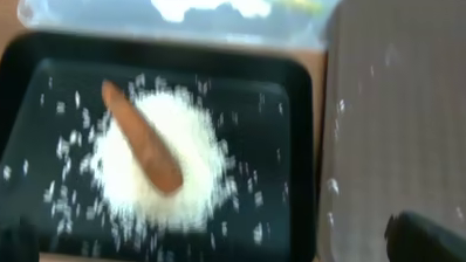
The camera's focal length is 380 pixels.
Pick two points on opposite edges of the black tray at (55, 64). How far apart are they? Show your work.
True size ≈ 18.8 cm
Opposite edges: (123, 260), (147, 43)
Size in pixels = sqrt((147 - 123)^2 + (260 - 43)^2) = 218 px
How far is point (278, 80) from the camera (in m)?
0.367
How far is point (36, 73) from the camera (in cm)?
36.3
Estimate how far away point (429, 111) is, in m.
0.370
